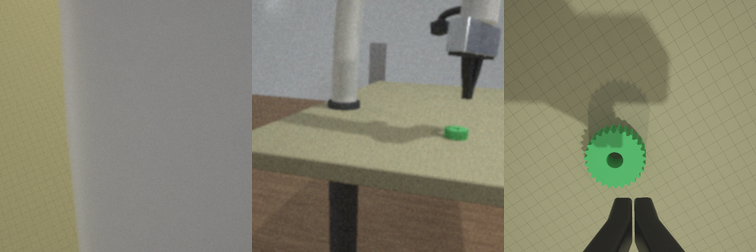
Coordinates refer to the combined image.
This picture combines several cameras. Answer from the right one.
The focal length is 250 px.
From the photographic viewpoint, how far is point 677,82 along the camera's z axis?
183mm

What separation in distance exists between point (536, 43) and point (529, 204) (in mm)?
130

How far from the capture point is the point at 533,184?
20.8 cm

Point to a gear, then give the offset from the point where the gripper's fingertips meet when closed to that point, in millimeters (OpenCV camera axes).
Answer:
[610, 165], offset (-15, -14, 57)

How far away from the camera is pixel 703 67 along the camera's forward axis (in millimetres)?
180

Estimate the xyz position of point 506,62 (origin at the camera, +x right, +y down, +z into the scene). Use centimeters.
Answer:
(-9.0, -4.6, 18.5)

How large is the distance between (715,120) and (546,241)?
6.87 inches

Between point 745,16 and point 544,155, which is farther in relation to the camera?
point 544,155

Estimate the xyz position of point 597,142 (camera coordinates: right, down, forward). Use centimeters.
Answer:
(-2.3, 1.2, 17.8)

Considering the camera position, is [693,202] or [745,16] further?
[693,202]

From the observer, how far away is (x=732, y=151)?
0.193 meters

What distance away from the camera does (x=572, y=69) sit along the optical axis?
18.4cm

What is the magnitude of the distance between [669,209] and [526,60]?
0.522ft

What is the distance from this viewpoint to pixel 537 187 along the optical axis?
0.209 meters

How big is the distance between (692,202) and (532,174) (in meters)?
0.131

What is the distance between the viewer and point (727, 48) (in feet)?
0.576

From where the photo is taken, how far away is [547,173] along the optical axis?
8.08 inches
